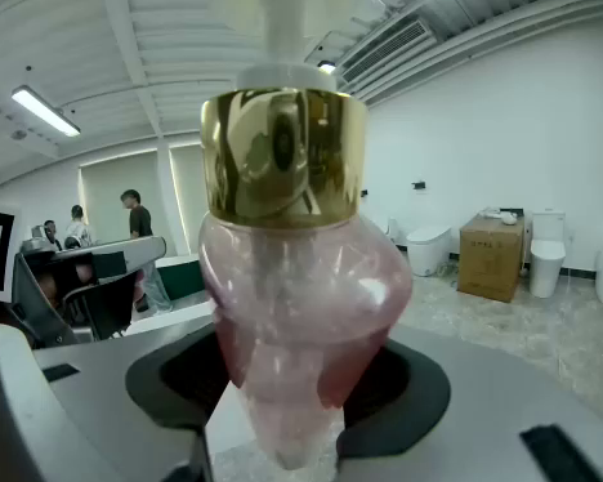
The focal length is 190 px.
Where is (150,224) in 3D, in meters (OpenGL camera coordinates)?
(-1.929, 0.170, -2.078)

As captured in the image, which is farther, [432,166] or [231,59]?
[432,166]

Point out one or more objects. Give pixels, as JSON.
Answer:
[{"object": "bottle", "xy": [294, 320]}]

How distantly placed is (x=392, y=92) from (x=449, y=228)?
2075 millimetres

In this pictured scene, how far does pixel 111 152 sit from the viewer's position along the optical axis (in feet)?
7.322

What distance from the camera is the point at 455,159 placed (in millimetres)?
1999

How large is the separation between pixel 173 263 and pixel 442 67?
4.505 meters

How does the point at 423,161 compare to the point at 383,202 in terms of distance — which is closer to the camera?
the point at 423,161

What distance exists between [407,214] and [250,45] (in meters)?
3.067

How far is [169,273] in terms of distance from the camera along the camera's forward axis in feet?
8.070

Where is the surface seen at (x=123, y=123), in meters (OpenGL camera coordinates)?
(-2.659, 1.710, -1.914)

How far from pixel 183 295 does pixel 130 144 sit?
2.710 m

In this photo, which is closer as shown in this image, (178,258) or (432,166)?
(432,166)

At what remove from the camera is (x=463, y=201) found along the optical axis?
2.093 meters

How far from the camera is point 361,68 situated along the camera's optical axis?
1838 mm

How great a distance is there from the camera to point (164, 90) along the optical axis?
166.6 centimetres

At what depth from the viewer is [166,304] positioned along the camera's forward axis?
2217 mm

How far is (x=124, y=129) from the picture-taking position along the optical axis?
2.068 m
